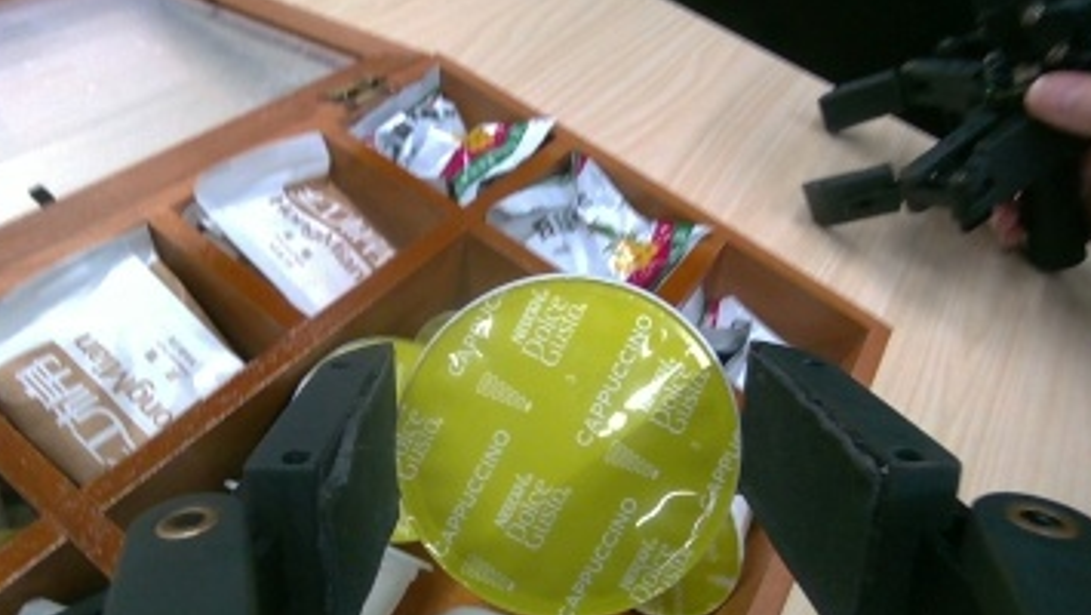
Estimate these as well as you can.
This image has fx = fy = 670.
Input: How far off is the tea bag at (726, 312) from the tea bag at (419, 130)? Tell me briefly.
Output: Looks like 12.7 cm.
